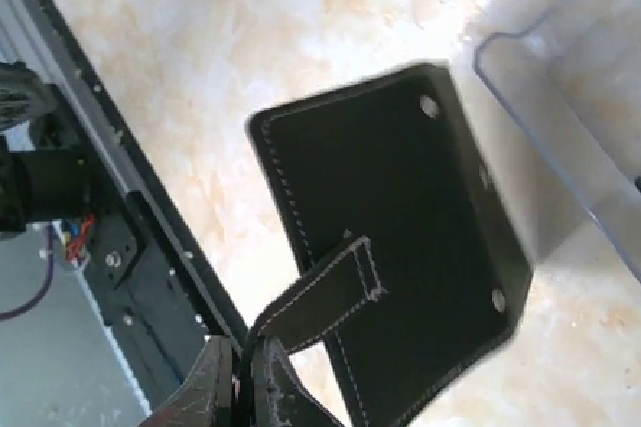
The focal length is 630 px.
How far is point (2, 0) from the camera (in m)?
0.629
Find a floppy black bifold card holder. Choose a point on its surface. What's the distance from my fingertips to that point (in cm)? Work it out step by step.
Where the fingertips would meet: pixel (247, 349), depth ≈ 14.9 cm
Floppy black bifold card holder: pixel (377, 172), depth ≈ 19.5 cm
Ahead = object depth - fingertip depth = 19.5 - 14.9 = 4.6 cm
Right of the fingertips ≈ 3.9 cm
Down from the fingertips ≈ -4.9 cm
Total distance = √(ahead² + right² + down²) = √(4.6² + 3.9² + (-4.9)²) = 7.8 cm
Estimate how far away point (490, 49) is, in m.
0.292
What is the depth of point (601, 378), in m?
0.280
